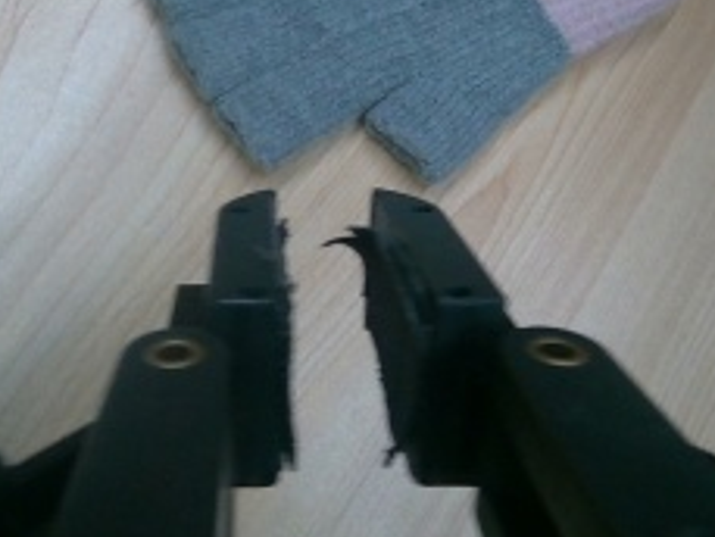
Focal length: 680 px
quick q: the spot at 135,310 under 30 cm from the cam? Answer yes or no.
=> Yes.
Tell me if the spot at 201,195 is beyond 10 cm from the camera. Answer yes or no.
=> Yes.
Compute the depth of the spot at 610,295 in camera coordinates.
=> About 20.6 cm.
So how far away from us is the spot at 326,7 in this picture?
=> About 19.6 cm.
